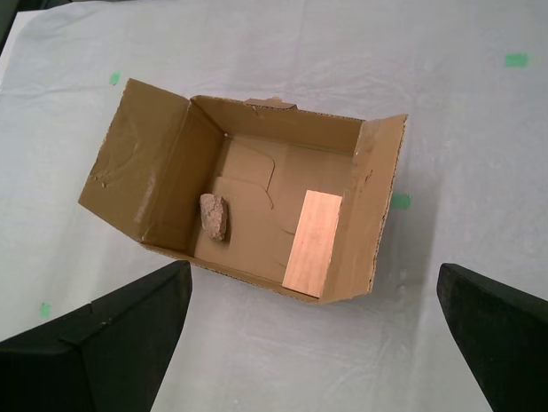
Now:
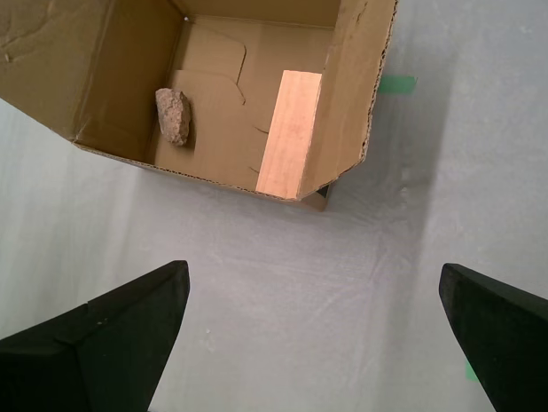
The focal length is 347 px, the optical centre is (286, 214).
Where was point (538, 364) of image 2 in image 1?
on the gripper
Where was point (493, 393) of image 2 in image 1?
on the gripper
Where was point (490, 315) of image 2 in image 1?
on the gripper
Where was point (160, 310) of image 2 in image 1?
on the gripper
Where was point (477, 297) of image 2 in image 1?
on the gripper
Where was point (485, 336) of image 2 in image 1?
on the gripper
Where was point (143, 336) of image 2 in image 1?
on the gripper
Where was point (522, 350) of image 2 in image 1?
on the gripper
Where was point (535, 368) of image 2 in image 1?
on the gripper
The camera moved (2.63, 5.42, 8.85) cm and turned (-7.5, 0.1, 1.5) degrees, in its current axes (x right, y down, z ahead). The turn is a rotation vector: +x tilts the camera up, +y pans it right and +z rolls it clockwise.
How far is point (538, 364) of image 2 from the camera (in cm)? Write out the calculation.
Same point in image 1: it moves with the camera, so can't triangulate
Depth ≈ 7.1 cm
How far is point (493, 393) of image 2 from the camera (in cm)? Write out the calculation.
Same point in image 1: it moves with the camera, so can't triangulate
Depth ≈ 8.4 cm
